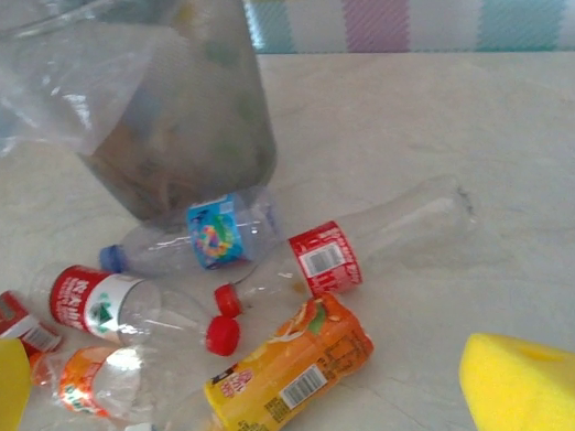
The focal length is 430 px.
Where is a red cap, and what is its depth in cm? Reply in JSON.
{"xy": [223, 332], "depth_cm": 36.3}
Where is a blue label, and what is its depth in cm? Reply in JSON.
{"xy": [213, 227], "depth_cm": 40.8}
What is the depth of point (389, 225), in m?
0.423
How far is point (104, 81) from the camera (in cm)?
31.0
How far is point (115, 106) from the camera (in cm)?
32.6
